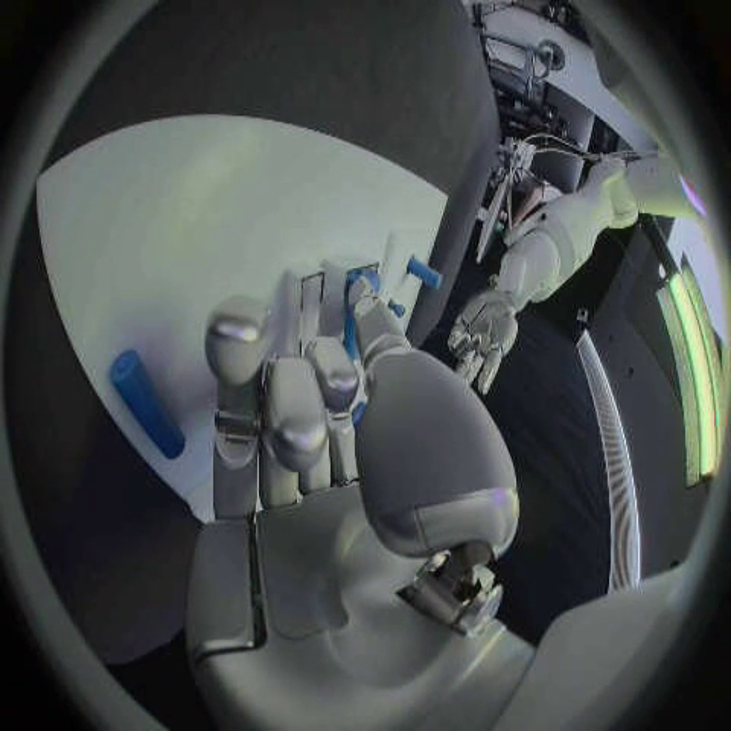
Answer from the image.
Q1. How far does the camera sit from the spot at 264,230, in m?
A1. 0.093 meters

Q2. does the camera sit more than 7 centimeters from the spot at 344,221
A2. yes

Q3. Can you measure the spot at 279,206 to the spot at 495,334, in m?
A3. 0.316 meters

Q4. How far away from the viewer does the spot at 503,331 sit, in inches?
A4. 10.7 inches

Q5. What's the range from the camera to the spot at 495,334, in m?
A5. 0.280 meters

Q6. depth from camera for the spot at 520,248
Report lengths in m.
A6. 0.256 meters

